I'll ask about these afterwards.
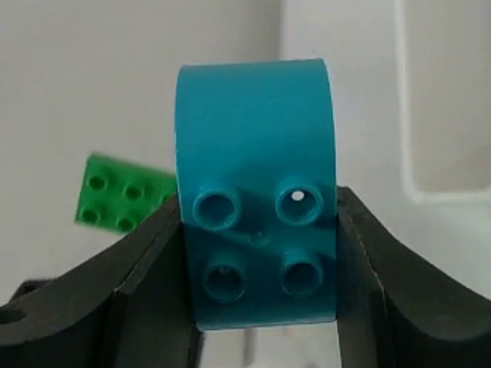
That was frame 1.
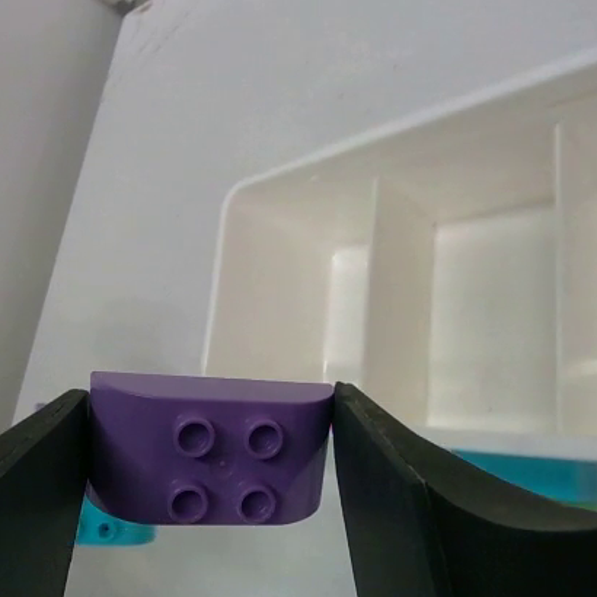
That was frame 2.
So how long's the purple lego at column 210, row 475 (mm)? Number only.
54

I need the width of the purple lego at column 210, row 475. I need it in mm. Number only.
34

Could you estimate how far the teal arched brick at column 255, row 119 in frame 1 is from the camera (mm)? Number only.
121

